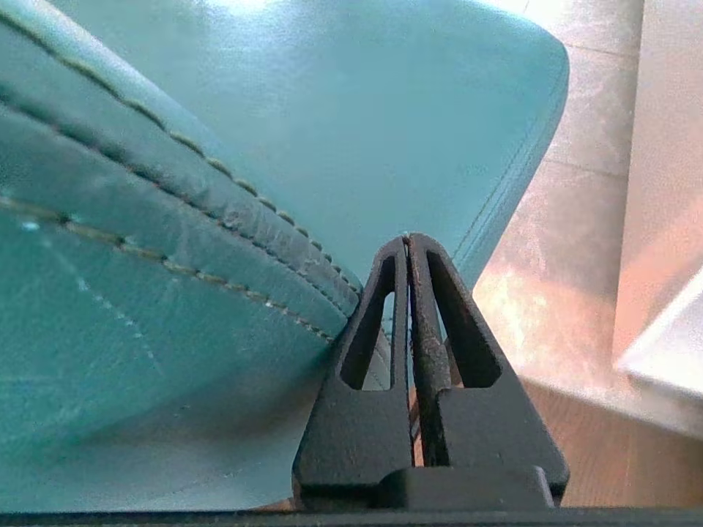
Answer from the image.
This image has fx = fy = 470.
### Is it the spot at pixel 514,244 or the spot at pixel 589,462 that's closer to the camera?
The spot at pixel 589,462

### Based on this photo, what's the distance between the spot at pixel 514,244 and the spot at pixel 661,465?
0.483m

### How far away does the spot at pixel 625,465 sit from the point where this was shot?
0.712m

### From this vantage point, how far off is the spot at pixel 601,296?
0.909m

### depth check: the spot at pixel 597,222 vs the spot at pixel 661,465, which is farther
The spot at pixel 597,222

